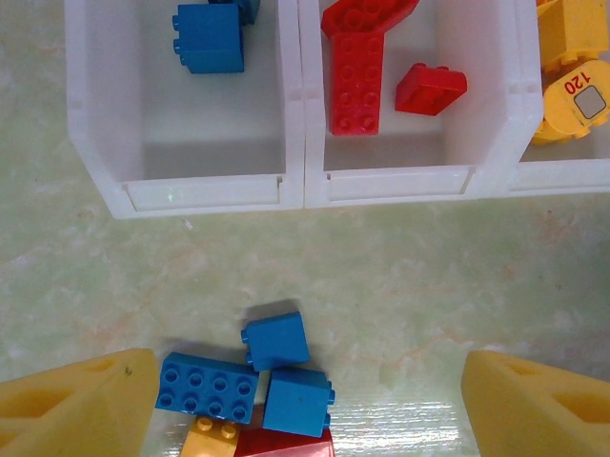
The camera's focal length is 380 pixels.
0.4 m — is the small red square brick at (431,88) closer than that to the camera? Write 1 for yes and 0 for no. 1
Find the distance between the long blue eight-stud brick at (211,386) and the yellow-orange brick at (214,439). About 0.032 m.
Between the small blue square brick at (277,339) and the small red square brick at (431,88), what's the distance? ~0.193 m
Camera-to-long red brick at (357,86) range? Roughly 0.252 m from the viewpoint.
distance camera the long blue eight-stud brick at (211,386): 0.246 m from the camera.
